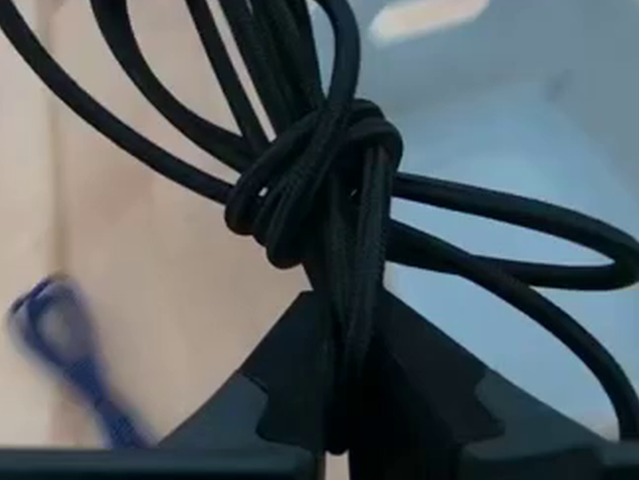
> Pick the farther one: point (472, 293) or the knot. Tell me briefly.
Point (472, 293) is more distant.
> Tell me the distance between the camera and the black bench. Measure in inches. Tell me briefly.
There isn't a black bench in this view.
